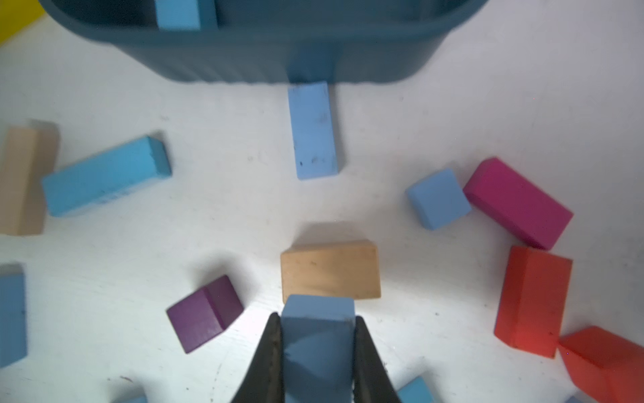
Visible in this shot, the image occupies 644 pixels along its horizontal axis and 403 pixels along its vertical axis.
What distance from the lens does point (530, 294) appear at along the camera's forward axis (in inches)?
5.68

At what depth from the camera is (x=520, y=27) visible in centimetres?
16.7

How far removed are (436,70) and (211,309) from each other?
0.217 m

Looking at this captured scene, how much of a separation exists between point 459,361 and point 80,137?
32.6cm

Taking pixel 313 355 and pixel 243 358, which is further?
pixel 243 358

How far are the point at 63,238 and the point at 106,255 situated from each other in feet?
0.124

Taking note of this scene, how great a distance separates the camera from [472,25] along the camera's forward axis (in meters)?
0.168

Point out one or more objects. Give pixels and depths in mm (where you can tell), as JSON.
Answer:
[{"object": "light-blue block", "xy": [317, 335]}, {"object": "brick", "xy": [313, 130], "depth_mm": 156}, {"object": "plain wood block", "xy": [330, 271], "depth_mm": 136}]

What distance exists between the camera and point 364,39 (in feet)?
0.357

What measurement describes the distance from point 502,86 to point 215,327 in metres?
0.249

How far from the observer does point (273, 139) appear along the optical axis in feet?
0.560

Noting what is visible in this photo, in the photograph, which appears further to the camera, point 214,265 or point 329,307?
point 214,265

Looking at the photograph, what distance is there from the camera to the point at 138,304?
0.170 m

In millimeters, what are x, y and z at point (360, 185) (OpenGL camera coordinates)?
(28, 10, -166)

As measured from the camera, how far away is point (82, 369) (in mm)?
170

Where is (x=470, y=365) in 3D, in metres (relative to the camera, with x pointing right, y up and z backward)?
(0.103, -0.108, -0.158)

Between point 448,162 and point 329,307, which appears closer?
point 329,307

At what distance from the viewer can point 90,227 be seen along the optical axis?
0.175 meters
